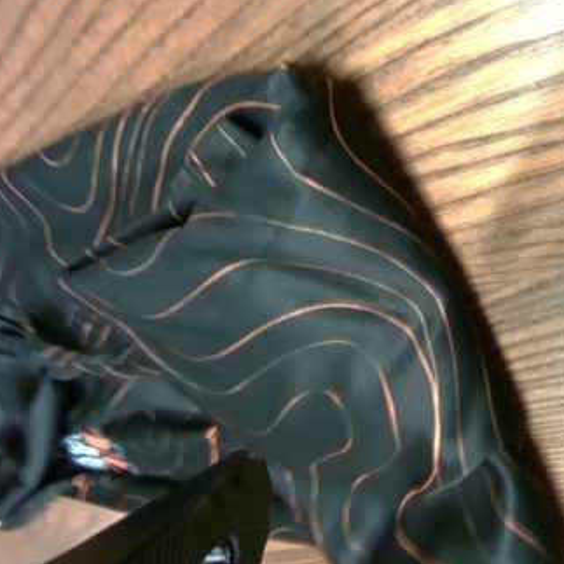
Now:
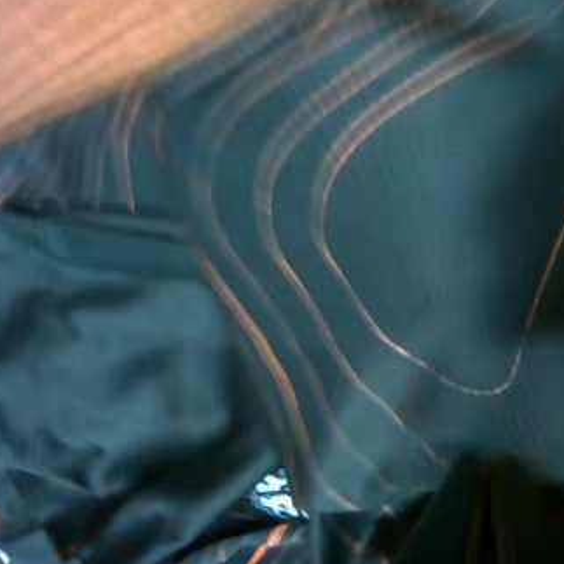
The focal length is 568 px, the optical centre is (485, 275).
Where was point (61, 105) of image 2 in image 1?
out of view
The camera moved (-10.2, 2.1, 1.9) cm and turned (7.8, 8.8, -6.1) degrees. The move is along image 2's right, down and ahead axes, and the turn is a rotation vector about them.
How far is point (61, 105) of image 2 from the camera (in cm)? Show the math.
In image 1: out of view, so can't triangulate
Depth ≈ 18.5 cm
